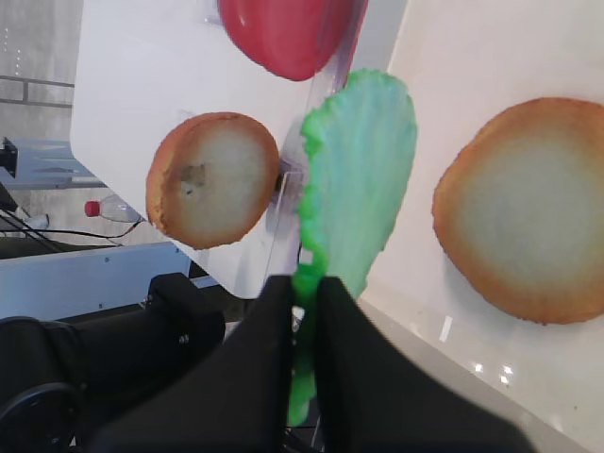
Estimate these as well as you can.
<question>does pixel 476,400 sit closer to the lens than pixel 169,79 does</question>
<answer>yes</answer>
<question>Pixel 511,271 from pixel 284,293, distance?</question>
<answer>About 147 mm, straight-line.</answer>
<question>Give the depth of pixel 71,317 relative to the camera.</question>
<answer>Around 879 mm.</answer>
